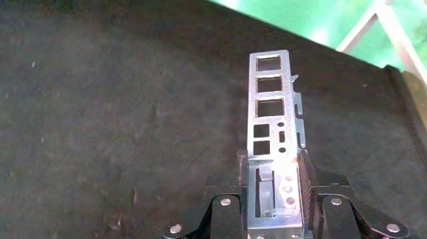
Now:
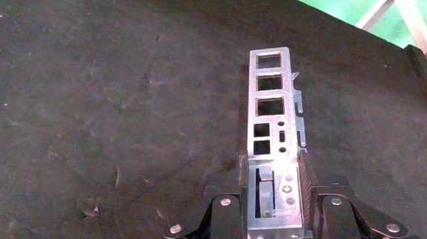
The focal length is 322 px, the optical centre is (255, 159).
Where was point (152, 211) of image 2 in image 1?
[164, 223]
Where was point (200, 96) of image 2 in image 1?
[201, 123]
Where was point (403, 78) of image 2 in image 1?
[382, 96]
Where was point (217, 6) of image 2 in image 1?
[212, 41]
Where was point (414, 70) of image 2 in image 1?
[392, 89]
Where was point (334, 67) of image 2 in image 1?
[318, 90]
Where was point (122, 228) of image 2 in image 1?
[140, 238]
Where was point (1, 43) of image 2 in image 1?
[36, 87]
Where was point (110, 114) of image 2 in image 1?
[126, 143]
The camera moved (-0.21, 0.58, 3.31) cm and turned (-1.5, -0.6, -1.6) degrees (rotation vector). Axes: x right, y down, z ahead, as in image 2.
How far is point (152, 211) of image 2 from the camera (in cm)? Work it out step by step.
Same point in image 1: (164, 223)
Lens distortion: small
Without the rotation = (164, 223) rotated by (1.5, 0.6, 1.6) degrees = (166, 212)
Disparity in x = 166 - 152 = 14 px
Pixels from centre = 166 - 255 = -89 px
Depth = (focal length * move right - pixels from centre * move ahead) / disparity = (322 * (-0.21) - (-89) * 3.31) / 14 = (-67.62 - (-294.59)) / 14 = 226.97 / 14 = 16.2 cm
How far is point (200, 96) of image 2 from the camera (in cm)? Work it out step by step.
Same point in image 1: (201, 123)
Lens distortion: small
Without the rotation = (201, 123) rotated by (1.5, 0.6, 1.6) degrees = (205, 113)
Disparity in y = 113 - 96 = 17 px
Pixels from centre = 113 - 159 = -46 px
Depth = (focal length * move down - pixels from centre * move ahead) / disparity = (322 * 0.58 - (-46) * 3.31) / 17 = (186.76 - (-152.26)) / 17 = 339.02 / 17 = 19.9 cm
